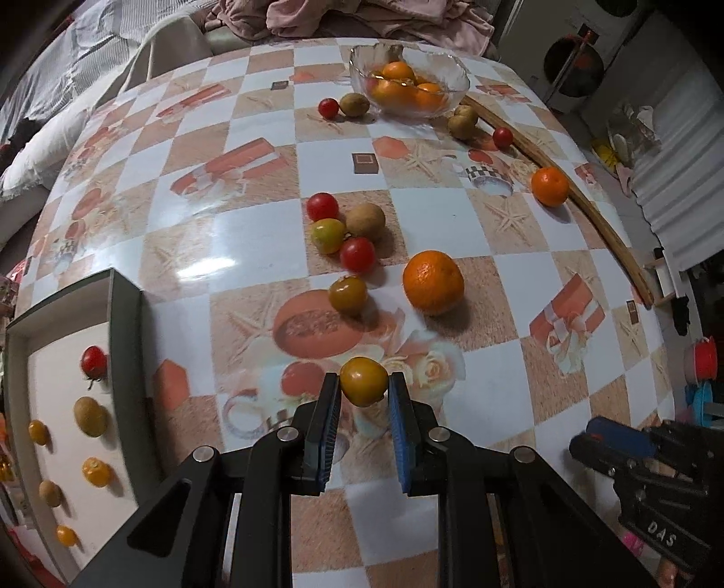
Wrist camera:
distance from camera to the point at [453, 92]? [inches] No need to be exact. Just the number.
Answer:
8
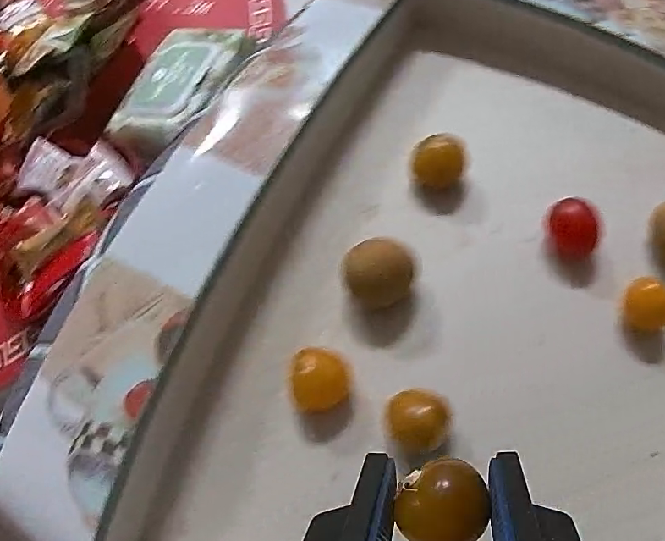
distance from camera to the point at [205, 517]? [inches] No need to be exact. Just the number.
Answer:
7
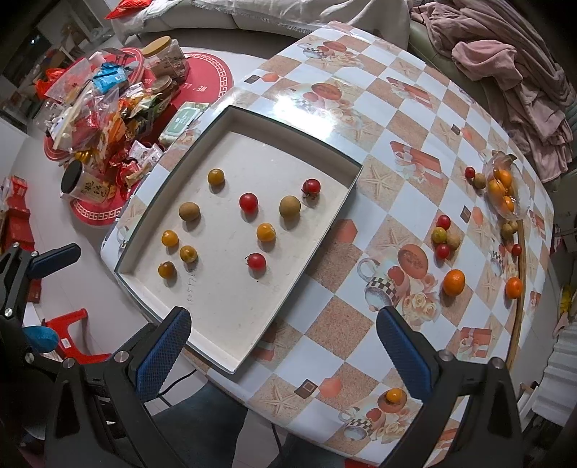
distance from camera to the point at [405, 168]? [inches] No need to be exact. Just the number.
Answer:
11
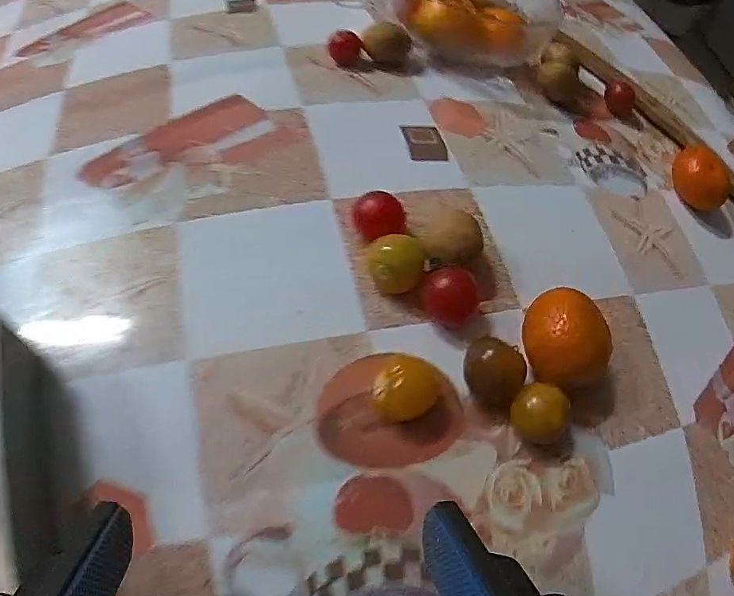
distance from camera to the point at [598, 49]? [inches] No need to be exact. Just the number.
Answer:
13
